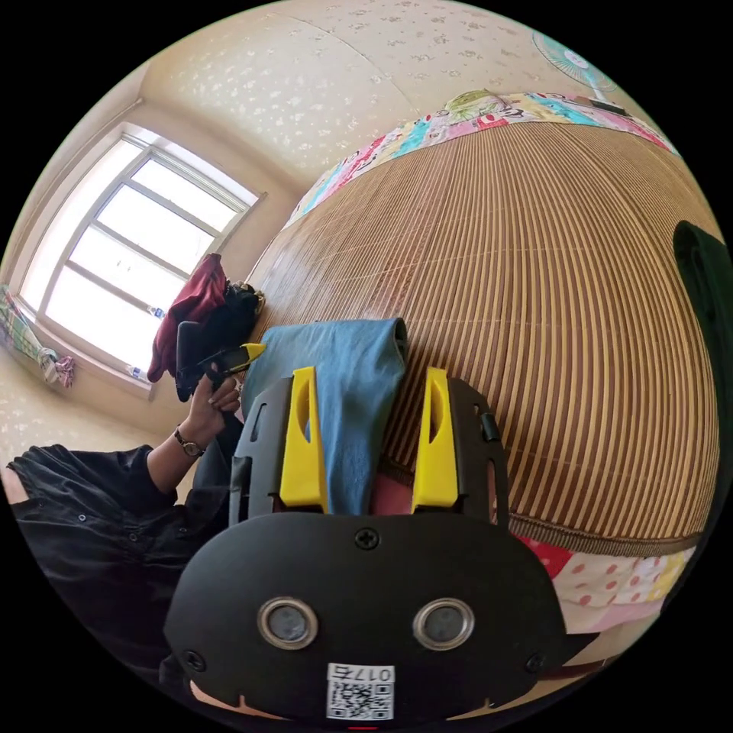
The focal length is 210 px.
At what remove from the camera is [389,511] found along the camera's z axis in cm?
16.2

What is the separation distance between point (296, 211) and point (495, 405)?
1545mm

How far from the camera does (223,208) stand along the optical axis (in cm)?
131.2

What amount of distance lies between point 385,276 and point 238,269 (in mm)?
1643

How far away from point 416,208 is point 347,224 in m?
0.216

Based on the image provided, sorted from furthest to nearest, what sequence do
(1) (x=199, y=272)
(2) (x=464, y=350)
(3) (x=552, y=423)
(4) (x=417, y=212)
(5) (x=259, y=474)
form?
(1) (x=199, y=272), (4) (x=417, y=212), (2) (x=464, y=350), (3) (x=552, y=423), (5) (x=259, y=474)

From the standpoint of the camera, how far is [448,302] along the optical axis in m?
0.199

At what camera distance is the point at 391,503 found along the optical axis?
6.38 inches

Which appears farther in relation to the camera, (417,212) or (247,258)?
(247,258)

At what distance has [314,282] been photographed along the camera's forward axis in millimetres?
418

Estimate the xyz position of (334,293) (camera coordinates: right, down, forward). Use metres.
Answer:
(-0.055, -0.137, 0.347)

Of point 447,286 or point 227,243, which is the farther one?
point 227,243

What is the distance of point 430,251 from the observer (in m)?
0.241

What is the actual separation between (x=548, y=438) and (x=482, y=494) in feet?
0.312

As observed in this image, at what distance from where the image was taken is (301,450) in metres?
0.074

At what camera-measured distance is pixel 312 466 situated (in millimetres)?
69

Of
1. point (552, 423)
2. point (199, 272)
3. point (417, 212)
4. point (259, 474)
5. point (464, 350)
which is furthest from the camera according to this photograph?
point (199, 272)

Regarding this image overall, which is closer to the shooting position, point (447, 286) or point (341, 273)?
point (447, 286)

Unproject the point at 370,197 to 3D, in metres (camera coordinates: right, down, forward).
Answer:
(0.011, -0.462, 0.449)

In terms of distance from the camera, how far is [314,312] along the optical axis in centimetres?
36.3

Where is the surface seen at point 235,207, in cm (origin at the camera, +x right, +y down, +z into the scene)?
(-117.6, -149.6, 135.6)

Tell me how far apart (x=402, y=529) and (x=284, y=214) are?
2.133 m

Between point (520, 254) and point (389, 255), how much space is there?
19.0cm
